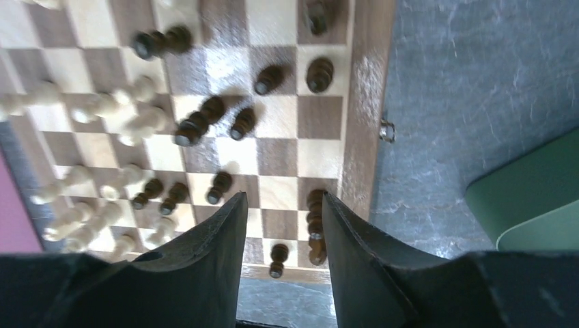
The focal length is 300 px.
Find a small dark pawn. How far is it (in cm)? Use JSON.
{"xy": [153, 187], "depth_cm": 23.4}
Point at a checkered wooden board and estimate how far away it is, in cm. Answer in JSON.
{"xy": [65, 46], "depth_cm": 19.7}
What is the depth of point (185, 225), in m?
0.257
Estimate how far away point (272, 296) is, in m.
0.323
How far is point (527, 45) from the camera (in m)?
0.185
